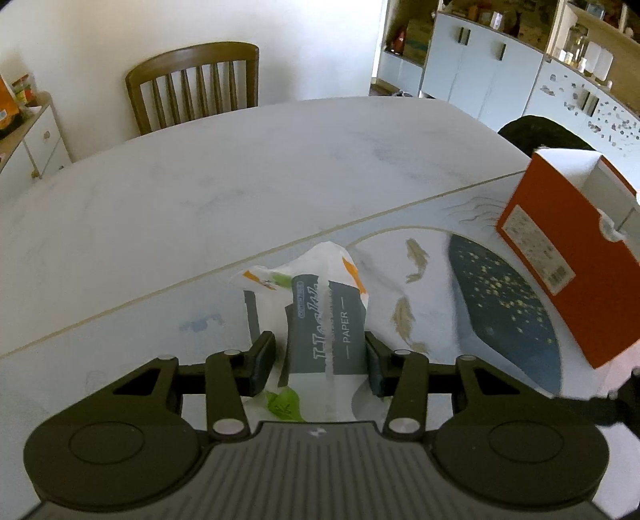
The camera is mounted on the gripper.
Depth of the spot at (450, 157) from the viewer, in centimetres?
39 cm.
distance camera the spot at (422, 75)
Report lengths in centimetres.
213 cm.
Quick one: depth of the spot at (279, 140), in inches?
15 in.
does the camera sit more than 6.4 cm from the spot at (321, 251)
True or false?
True.
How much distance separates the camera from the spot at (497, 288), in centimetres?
25 cm.
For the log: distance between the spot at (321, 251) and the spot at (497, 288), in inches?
8 in.
